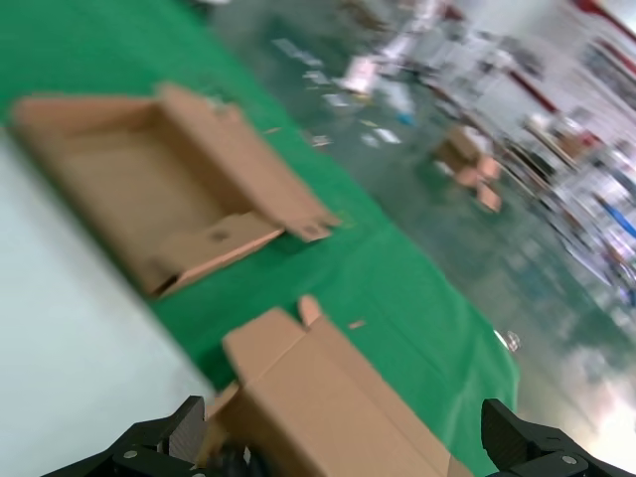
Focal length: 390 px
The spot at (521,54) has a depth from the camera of 5.63m.
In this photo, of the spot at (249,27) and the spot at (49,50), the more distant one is the spot at (249,27).
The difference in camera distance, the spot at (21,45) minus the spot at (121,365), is 0.20m.
